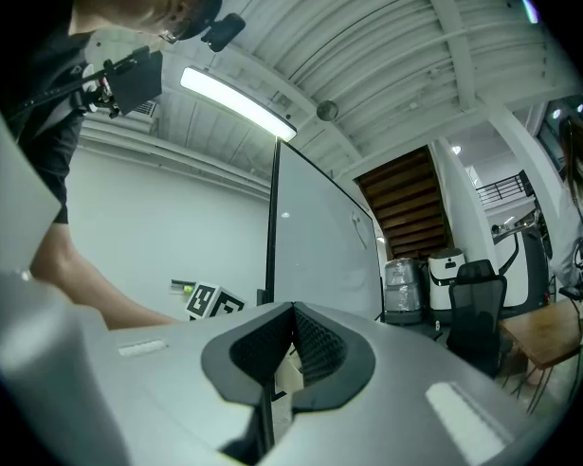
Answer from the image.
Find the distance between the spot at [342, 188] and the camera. Roughly 7.5 ft.
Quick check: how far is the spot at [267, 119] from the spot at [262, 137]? Roughly 1.9 ft.
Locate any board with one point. [320, 247]
